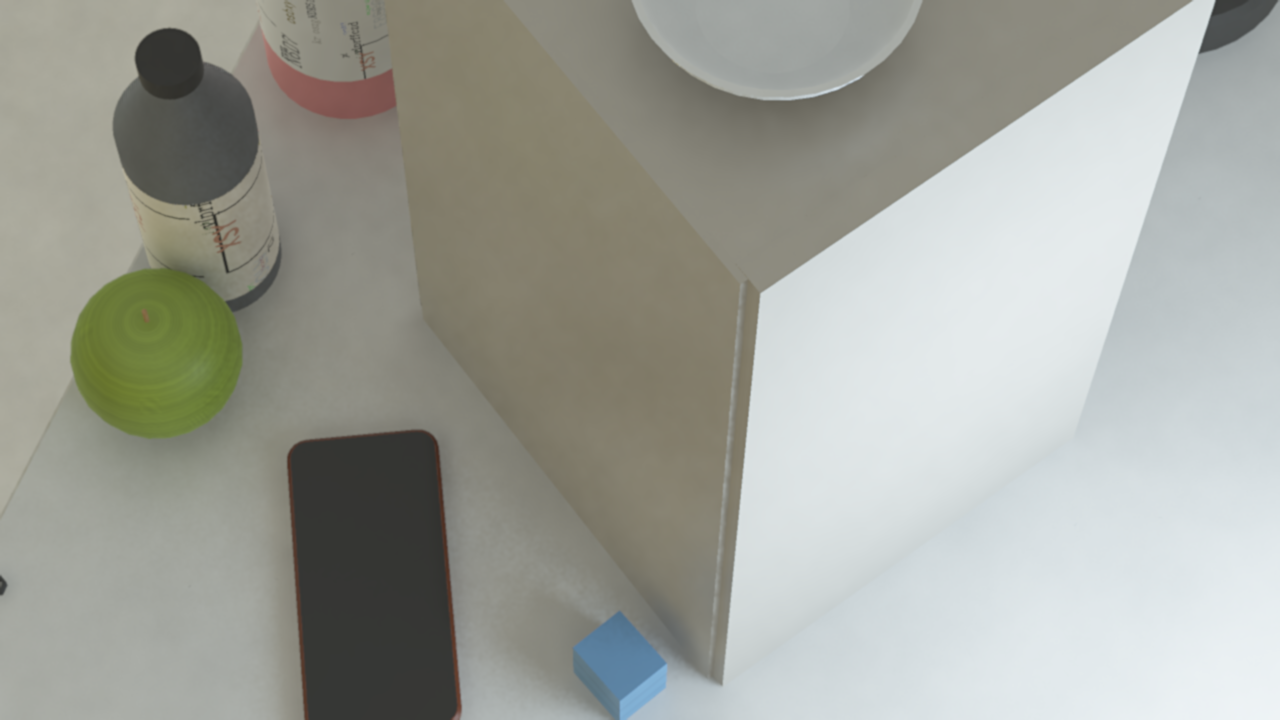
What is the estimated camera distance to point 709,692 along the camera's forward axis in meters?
1.62

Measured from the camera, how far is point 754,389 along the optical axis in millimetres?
1298

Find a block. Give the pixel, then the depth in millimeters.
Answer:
(619, 667), 1587 millimeters

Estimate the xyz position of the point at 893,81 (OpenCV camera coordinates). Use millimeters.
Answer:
(94, -103, 1254)

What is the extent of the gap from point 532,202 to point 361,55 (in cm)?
31.8

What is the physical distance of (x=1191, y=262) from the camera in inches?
67.53

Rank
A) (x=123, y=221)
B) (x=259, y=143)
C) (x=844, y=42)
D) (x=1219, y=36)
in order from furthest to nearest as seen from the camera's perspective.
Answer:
(x=123, y=221) → (x=1219, y=36) → (x=259, y=143) → (x=844, y=42)

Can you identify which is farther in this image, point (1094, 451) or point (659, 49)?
point (1094, 451)

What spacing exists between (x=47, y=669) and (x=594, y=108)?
51.9cm

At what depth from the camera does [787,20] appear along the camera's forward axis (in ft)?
4.13

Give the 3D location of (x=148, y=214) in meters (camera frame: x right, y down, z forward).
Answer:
(-0.234, -0.069, 1.611)

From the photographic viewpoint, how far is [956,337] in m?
1.41

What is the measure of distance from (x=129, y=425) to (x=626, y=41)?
1.524 ft

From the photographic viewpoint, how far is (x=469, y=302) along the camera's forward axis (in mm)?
1593

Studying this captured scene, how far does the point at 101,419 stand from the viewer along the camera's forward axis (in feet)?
5.49

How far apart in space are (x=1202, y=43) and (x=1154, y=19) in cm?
49.7

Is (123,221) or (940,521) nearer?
(940,521)

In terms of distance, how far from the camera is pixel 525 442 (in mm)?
1662
